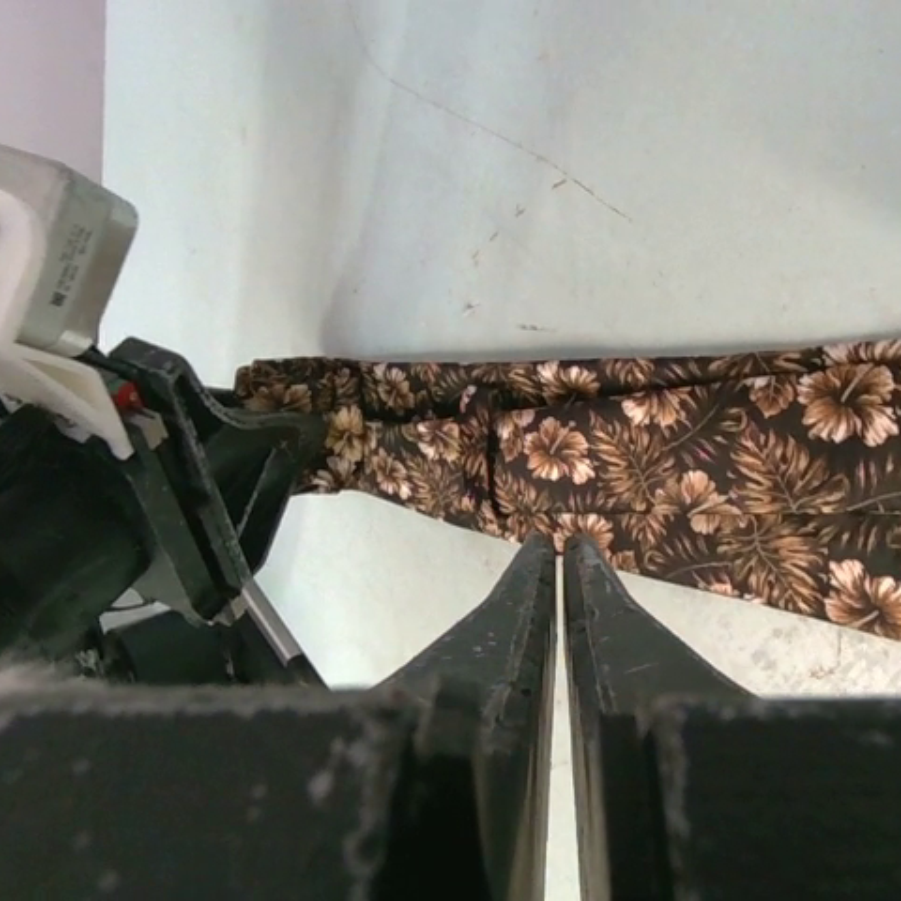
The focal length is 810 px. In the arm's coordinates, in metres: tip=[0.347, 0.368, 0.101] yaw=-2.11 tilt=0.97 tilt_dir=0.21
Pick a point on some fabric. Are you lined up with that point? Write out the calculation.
Fabric: at (843, 483)
Where the gripper would land if lowered straight down: (780, 469)
Gap right in the picture ~ 0.017 m
Gap up in the picture ~ -0.001 m
Picture right, in the arm's axes = (cos(yaw), sin(yaw)) = (cos(-2.11), sin(-2.11)) = (-0.513, -0.858)
Picture up, in the arm's axes = (-sin(yaw), cos(yaw)) = (0.858, -0.513)
Move = gap right * picture right + gap up * picture up = 0.017 * (-0.513, -0.858) + (-0.001) * (0.858, -0.513) = (-0.010, -0.014) m
New position = tip + move = (0.347, 0.368) + (-0.010, -0.014) = (0.337, 0.354) m
Length of the move = sqrt((-0.010)**2 + (-0.014)**2) = 0.017 m
Lined up (within 0.02 m)? 0.017 < 0.02, so yes
